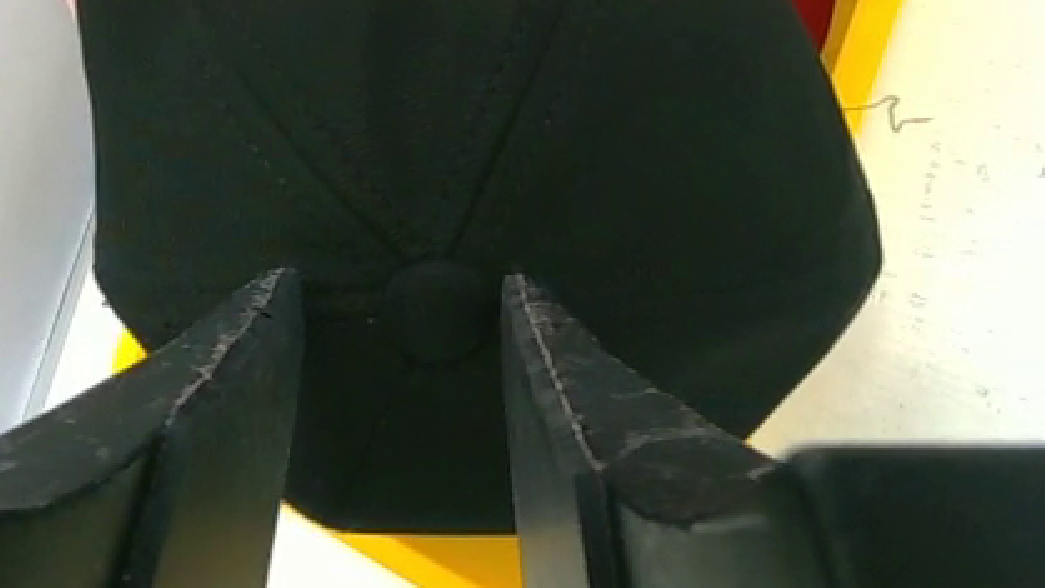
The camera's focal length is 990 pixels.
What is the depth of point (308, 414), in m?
0.162
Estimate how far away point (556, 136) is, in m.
0.158
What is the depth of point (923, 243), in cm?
33.0
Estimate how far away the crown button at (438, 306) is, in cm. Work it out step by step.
Physical span ≈ 1.7 cm
Edges: (438, 261), (438, 364)
Span in the image = 364 - 261 = 103 px
Depth = focal length * physical span / span in the image = 990 * 1.7 / 103 = 16.3 cm
